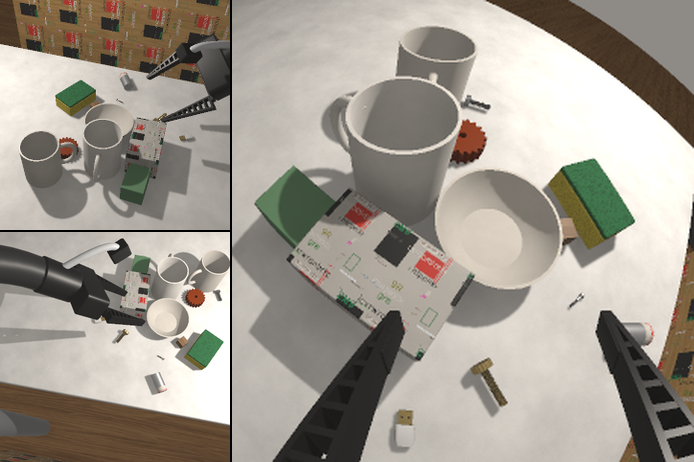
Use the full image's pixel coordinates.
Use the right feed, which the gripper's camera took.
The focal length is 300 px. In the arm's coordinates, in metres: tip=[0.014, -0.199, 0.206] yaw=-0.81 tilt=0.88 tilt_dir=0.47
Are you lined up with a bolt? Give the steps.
Bolt: at (487, 378)
Where the gripper would land if it went straight down: (459, 339)
Gap right in the picture ≈ 0.021 m
Gap up in the picture ≈ -0.033 m
Picture right, in the arm's axes = (cos(yaw), sin(yaw)) = (cos(-0.81), sin(-0.81)) = (0.689, -0.724)
Picture up, in the arm's axes = (-sin(yaw), cos(yaw)) = (0.724, 0.689)
Move = gap right × picture right + gap up × picture up = 0.021 × (0.689, -0.724) + (-0.033) × (0.724, 0.689) = (-0.009, -0.038) m
Goal = tip + move = (0.014, -0.199) + (-0.009, -0.038) = (0.005, -0.237) m
Length of the move = √((-0.009)² + (-0.038)²) = 0.039 m
Lined up (within 0.02 m)? 0.039 ≥ 0.02, so no
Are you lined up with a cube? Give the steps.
Cube: at (567, 231)
Where the gripper would land if it went straight down: (459, 339)
Gap right in the picture ≈ 0.103 m
Gap up in the picture ≈ 0.109 m
Picture right, in the arm's axes = (cos(yaw), sin(yaw)) = (cos(-0.81), sin(-0.81)) = (0.689, -0.724)
Picture up, in the arm's axes = (-sin(yaw), cos(yaw)) = (0.724, 0.689)
Move = gap right × picture right + gap up × picture up = 0.103 × (0.689, -0.724) + 0.109 × (0.724, 0.689) = (0.150, 0.001) m
Goal = tip + move = (0.014, -0.199) + (0.150, 0.001) = (0.164, -0.198) m
Length of the move = √(0.150² + 0.001²) = 0.150 m
Lined up (within 0.02 m)? 0.150 ≥ 0.02, so no
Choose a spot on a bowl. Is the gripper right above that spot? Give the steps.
Bowl: at (499, 227)
Where the gripper would land if it went straight down: (459, 339)
Gap right in the picture ≈ 0.035 m
Gap up in the picture ≈ 0.110 m
Picture right, in the arm's axes = (cos(yaw), sin(yaw)) = (cos(-0.81), sin(-0.81)) = (0.689, -0.724)
Picture up, in the arm's axes = (-sin(yaw), cos(yaw)) = (0.724, 0.689)
Move = gap right × picture right + gap up × picture up = 0.035 × (0.689, -0.724) + 0.110 × (0.724, 0.689) = (0.104, 0.050) m
Goal = tip + move = (0.014, -0.199) + (0.104, 0.050) = (0.118, -0.149) m
Length of the move = √(0.104² + 0.050²) = 0.115 m
Lined up (within 0.02 m)? 0.115 ≥ 0.02, so no
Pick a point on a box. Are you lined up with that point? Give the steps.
Box: at (381, 270)
Where the gripper would land if it went straight down: (459, 339)
Gap right in the picture ≈ -0.067 m
Gap up in the picture ≈ 0.037 m
Picture right, in the arm's axes = (cos(yaw), sin(yaw)) = (cos(-0.81), sin(-0.81)) = (0.689, -0.724)
Picture up, in the arm's axes = (-sin(yaw), cos(yaw)) = (0.724, 0.689)
Move = gap right × picture right + gap up × picture up = -0.067 × (0.689, -0.724) + 0.037 × (0.724, 0.689) = (-0.019, 0.074) m
Goal = tip + move = (0.014, -0.199) + (-0.019, 0.074) = (-0.005, -0.125) m
Length of the move = √((-0.019)² + 0.074²) = 0.076 m
Lined up (within 0.02 m)? 0.076 ≥ 0.02, so no
